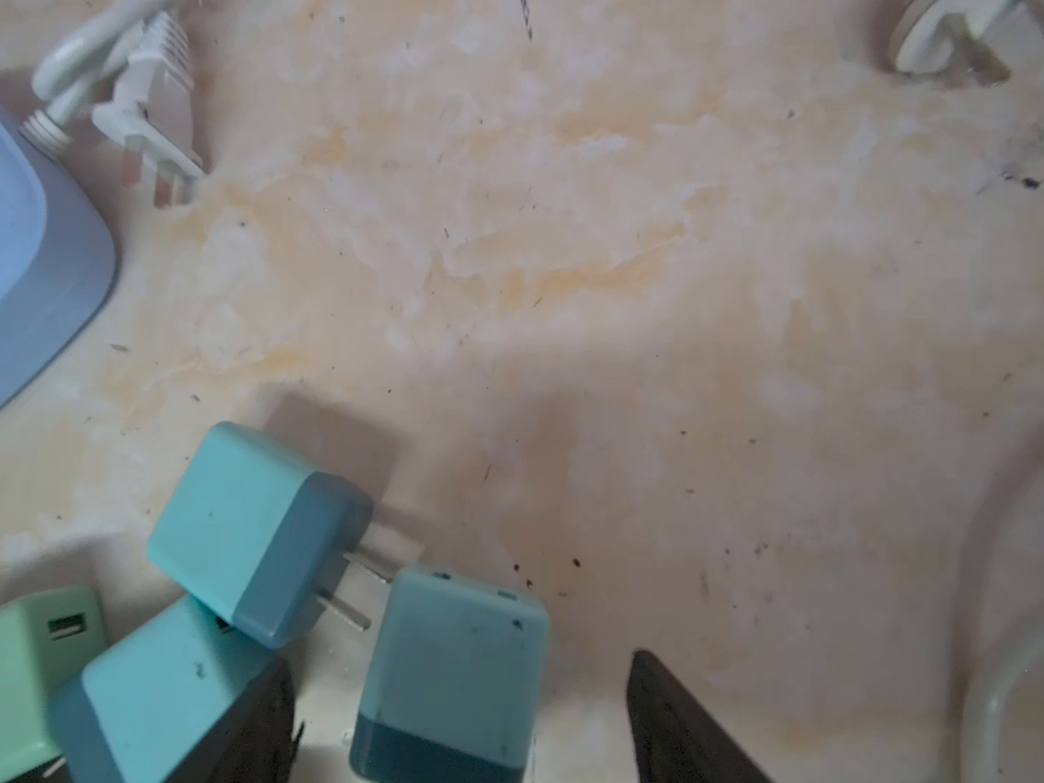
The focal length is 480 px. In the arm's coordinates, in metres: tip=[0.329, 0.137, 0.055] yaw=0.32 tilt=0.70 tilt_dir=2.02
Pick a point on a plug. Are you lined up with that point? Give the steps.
Plug: pixel (141, 119)
Going straight down, the gripper lands at: (458, 665)
Offset right in the image ≈ -0.094 m
Offset up in the image ≈ 0.144 m
Image right, in the arm's axes = (cos(yaw), sin(yaw)) = (cos(0.32), sin(0.32)) = (0.949, 0.315)
Image up, in the arm's axes = (-sin(yaw), cos(yaw)) = (-0.315, 0.949)
Move = offset right · image right + offset up · image up = -0.094 · (0.949, 0.315) + 0.144 · (-0.315, 0.949) = (-0.135, 0.107) m
Target = tip + move = (0.329, 0.137) + (-0.135, 0.107) = (0.194, 0.244) m
Length of the move = √((-0.135)² + 0.107²) = 0.172 m
Lined up (within 0.02 m)? 0.172 ≥ 0.02, so no
